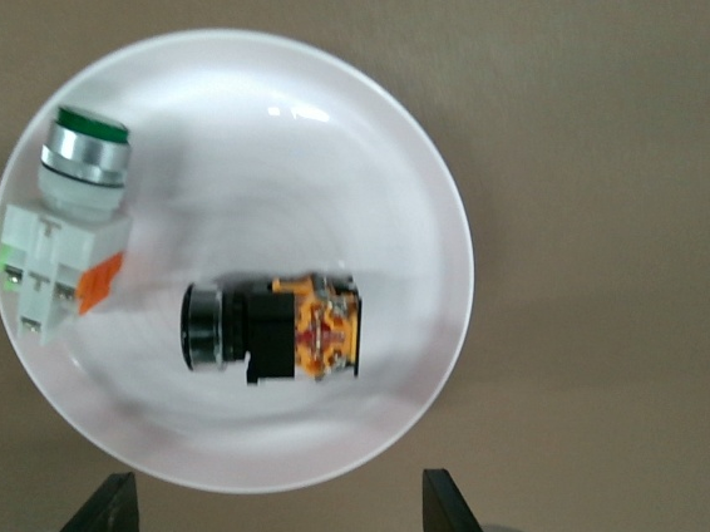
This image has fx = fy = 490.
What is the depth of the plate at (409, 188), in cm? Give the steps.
Real size ≈ 18.3 cm
Edge pixels: (232, 30), (232, 492)
Size in the image = 492 − 30 = 462 px
Depth = focal length × real size ÷ size in the image = 490 × 18.3 ÷ 462 = 19.4 cm
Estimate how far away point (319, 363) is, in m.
0.186
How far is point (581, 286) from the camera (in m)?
0.202
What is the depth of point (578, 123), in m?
0.180
